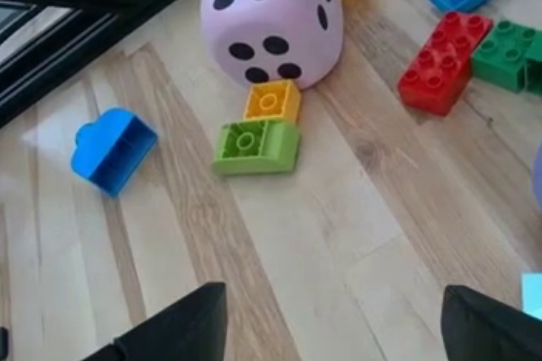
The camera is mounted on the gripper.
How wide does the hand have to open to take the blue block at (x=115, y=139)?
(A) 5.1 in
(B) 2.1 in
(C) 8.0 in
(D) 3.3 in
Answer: B
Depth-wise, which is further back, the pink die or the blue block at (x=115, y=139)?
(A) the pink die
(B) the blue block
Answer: B
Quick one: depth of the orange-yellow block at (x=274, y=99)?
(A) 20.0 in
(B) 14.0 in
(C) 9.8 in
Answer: B
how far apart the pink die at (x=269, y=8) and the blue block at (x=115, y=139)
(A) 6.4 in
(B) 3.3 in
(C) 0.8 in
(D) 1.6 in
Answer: A
